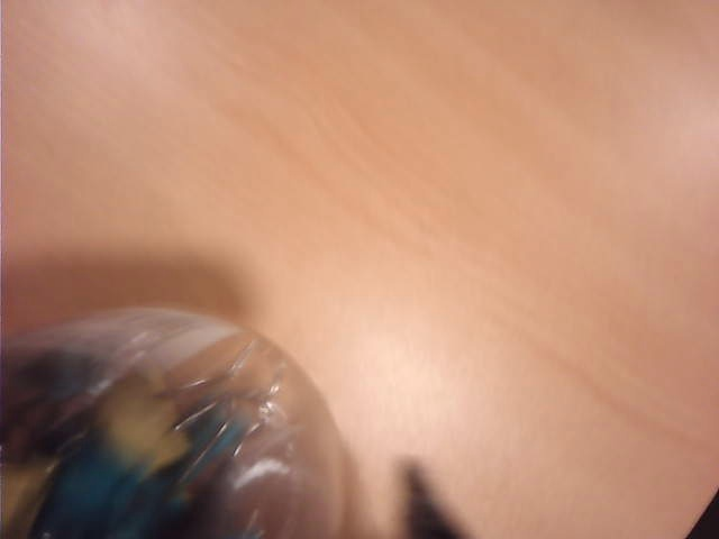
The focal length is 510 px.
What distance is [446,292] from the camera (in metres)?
0.18

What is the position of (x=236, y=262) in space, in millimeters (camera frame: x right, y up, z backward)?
(-43, 2, -171)

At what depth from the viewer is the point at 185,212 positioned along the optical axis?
0.562 ft

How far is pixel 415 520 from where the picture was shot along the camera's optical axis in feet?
0.55

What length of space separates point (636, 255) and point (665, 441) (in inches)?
2.67

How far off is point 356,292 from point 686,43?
0.17 meters

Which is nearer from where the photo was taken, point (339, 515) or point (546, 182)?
point (339, 515)

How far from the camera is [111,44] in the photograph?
0.18 metres

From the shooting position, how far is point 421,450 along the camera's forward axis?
17.1 cm

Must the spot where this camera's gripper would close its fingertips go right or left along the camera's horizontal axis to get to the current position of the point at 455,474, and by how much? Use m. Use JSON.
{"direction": "right", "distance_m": 0.039}

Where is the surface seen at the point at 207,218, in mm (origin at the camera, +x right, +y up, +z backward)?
(-53, 17, -172)

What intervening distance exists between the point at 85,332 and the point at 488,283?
133 mm

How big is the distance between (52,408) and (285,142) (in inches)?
4.28

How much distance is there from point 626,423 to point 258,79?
0.18 metres

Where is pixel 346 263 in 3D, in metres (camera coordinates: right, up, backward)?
(-0.007, 0.002, -0.177)

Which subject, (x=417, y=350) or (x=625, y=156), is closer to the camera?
(x=417, y=350)

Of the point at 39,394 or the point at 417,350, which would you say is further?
the point at 417,350

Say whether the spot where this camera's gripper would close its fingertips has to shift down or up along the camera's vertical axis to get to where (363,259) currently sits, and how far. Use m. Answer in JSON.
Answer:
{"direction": "up", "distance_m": 0.040}

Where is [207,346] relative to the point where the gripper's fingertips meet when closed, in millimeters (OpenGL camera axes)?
(-40, 13, -63)

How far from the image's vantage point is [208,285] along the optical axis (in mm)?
169

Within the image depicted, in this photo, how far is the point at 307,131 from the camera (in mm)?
182

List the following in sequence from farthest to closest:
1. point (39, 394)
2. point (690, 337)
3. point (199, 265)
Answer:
point (690, 337), point (199, 265), point (39, 394)

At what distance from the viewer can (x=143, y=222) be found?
16.9cm

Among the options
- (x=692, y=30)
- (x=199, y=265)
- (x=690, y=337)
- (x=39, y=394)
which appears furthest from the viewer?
(x=692, y=30)

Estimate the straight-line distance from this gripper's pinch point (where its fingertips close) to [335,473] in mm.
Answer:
75

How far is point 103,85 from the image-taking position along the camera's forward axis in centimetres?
17.4

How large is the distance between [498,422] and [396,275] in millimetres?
62
